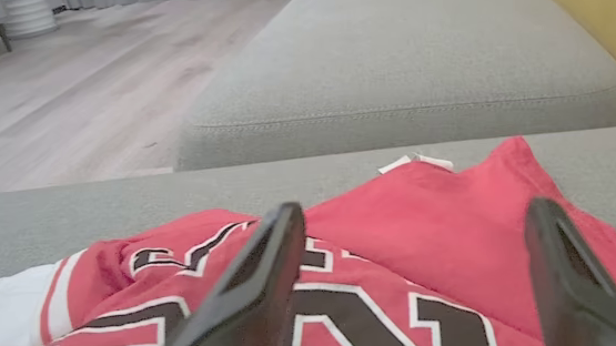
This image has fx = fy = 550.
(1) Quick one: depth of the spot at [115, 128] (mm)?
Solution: Approximately 1697 mm.
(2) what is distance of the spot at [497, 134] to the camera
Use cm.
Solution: 56.8 cm.
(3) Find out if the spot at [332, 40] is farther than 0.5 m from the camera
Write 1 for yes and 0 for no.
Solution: 1
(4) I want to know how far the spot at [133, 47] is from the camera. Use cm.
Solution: Maybe 262.6 cm.
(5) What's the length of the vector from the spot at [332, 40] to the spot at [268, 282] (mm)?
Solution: I get 692 mm.
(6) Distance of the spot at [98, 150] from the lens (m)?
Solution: About 1.558 m from the camera.
